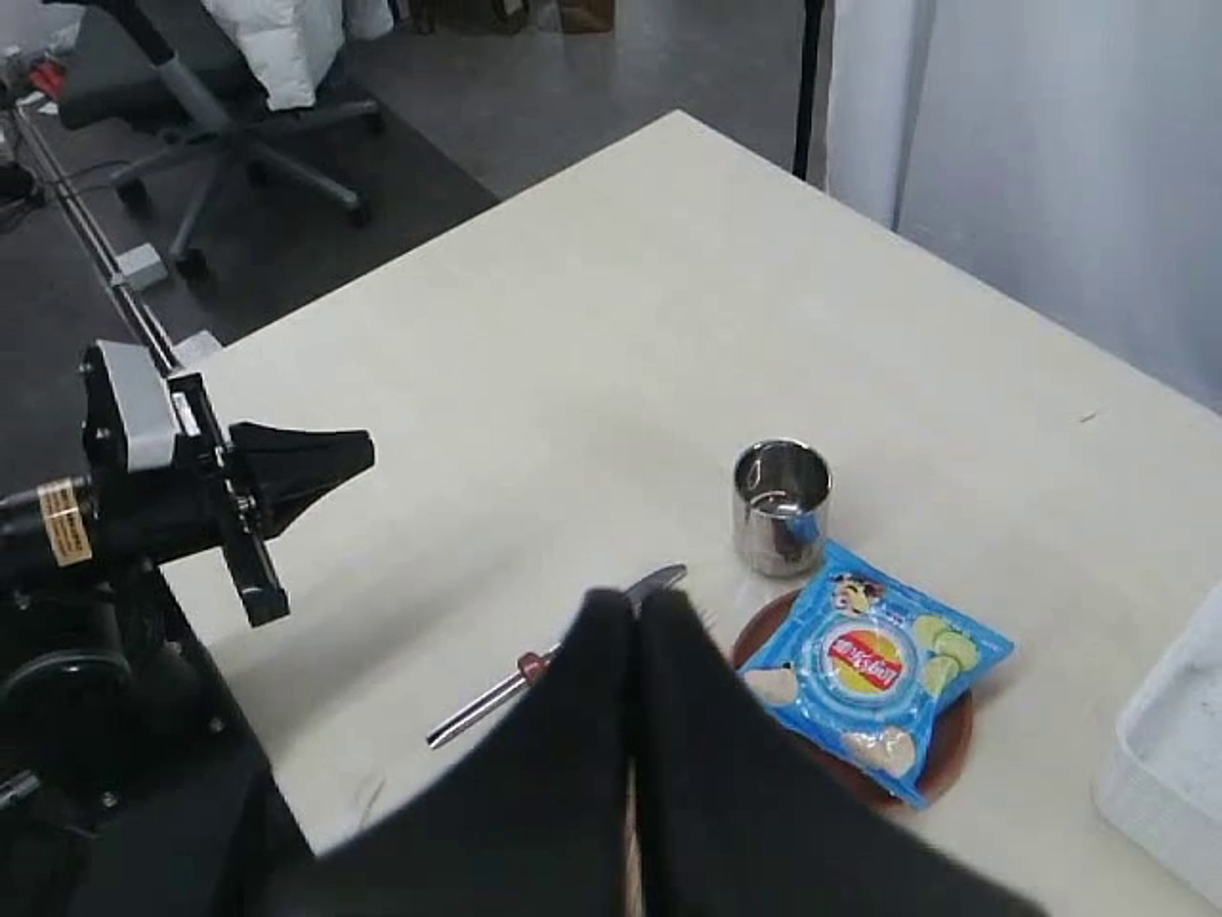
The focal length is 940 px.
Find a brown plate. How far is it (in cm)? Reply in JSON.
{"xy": [951, 730], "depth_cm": 58.1}
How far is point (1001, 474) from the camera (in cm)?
71.7
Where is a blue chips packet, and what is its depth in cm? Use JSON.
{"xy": [867, 658], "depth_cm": 58.1}
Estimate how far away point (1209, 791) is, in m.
0.555
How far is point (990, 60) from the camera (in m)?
1.138
